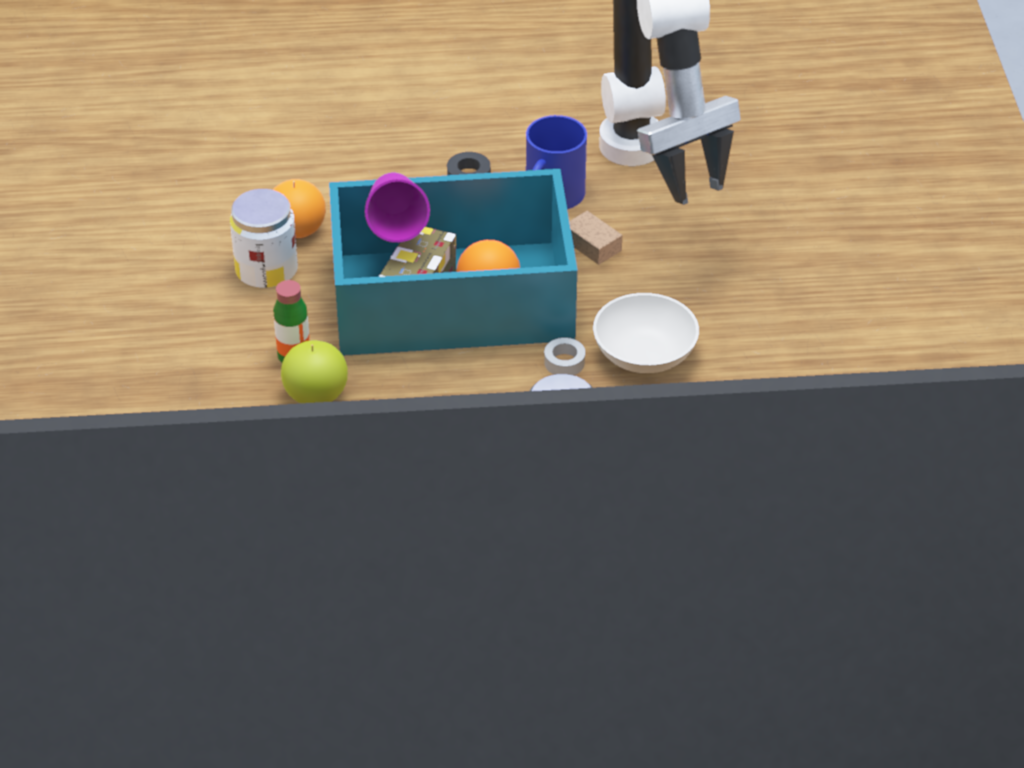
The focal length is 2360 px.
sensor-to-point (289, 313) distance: 9.5 ft
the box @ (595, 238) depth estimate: 10.2 ft
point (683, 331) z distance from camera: 9.8 ft
